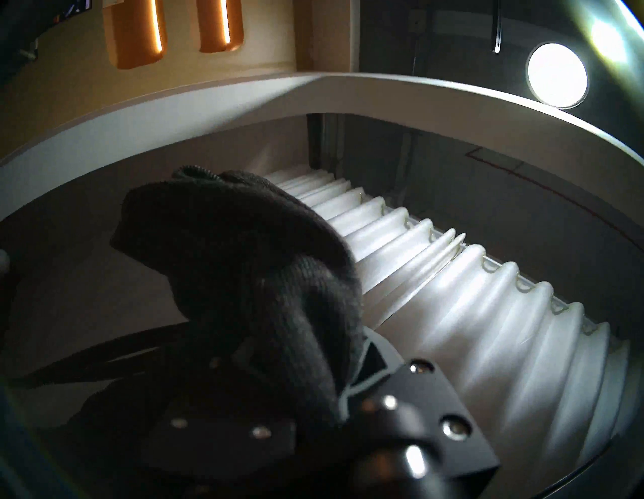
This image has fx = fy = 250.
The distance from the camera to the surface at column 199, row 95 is 1047 mm.
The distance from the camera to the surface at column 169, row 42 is 1236 mm.
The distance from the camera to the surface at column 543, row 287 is 1229 mm.
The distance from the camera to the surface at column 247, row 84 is 1158 mm.
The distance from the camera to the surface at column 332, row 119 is 2416 mm.
